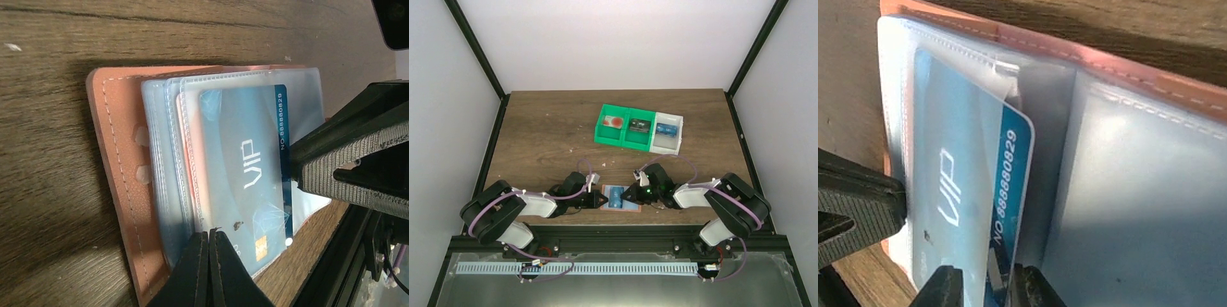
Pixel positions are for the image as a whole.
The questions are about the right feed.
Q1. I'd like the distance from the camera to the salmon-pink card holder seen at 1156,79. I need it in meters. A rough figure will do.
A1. approximately 0.08 m

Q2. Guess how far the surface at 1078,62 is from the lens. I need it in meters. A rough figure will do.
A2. approximately 0.09 m

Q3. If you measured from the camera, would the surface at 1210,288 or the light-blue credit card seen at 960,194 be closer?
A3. the surface at 1210,288

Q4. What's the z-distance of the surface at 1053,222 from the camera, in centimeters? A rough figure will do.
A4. approximately 10 cm

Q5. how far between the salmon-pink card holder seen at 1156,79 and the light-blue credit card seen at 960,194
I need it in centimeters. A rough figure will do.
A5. approximately 5 cm

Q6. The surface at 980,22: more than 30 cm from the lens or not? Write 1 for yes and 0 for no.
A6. 0

